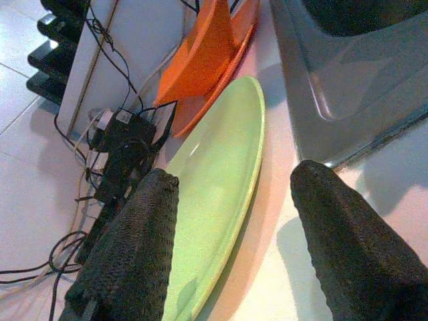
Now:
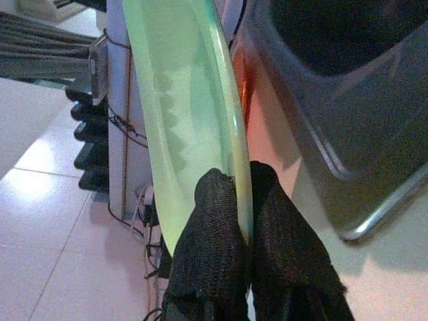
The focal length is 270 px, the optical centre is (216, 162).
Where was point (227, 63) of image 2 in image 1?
moved
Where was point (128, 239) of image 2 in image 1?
[68, 158]
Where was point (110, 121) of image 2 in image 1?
[86, 23]
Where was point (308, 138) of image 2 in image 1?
[301, 85]
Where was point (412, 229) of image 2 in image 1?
[381, 164]
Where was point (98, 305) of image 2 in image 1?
[16, 213]
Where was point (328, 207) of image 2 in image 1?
[303, 144]
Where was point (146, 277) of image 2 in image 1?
[76, 200]
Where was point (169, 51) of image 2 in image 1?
out of view
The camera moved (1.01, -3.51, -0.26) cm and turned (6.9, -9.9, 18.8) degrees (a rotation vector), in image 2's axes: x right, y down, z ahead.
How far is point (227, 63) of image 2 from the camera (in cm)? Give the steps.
In image 1: it moved, so can't triangulate
Estimated depth ≈ 7.2 cm
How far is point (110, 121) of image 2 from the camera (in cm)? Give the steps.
In image 1: (86, 23)
Lens distortion: small
Without the rotation = (86, 23) rotated by (-6.9, 9.9, -18.8) degrees = (115, 105)
Parallax in y = 105 - 121 = -16 px
Pixels from centre = 105 - 162 = -57 px
Depth = (focal length × move down - pixels from centre × move ahead) / parallax = (270 × (-3.51) - (-57) × (-0.26)) / (-16) = (-947.7 - 14.82) / (-16) = -962.52 / (-16) = 60.2 cm
